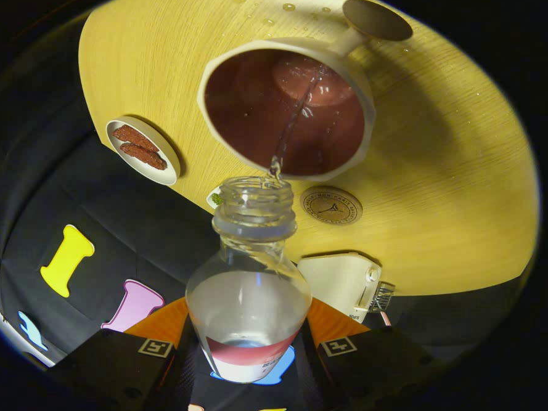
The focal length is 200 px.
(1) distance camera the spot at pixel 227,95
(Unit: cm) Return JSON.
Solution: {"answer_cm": 10.4}
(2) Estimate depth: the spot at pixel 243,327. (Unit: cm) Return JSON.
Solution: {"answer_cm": 7.7}
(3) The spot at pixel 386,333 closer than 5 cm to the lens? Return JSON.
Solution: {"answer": false}
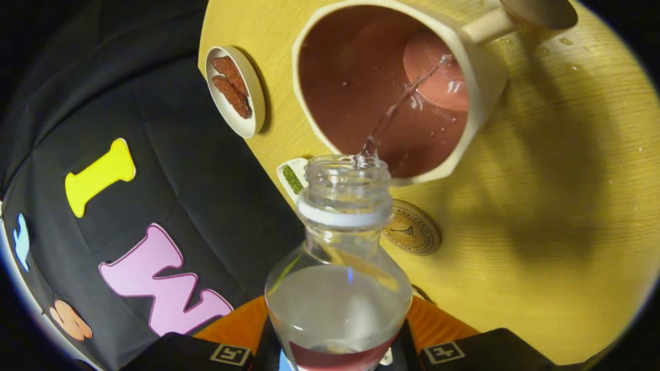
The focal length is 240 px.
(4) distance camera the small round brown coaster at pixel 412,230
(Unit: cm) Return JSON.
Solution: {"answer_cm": 27.3}
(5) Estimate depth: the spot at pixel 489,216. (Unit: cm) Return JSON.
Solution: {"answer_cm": 18.4}
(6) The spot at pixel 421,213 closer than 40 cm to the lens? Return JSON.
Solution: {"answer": true}
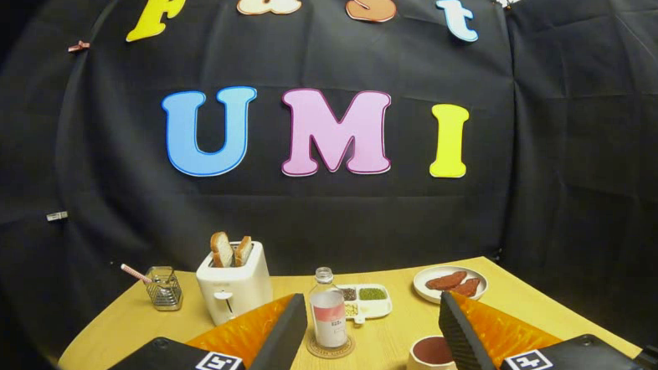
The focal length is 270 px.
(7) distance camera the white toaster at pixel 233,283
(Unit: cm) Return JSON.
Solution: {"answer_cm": 46.5}
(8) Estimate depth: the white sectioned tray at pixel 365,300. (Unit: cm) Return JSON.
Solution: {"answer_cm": 60.7}
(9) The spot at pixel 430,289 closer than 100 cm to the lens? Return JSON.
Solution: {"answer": true}
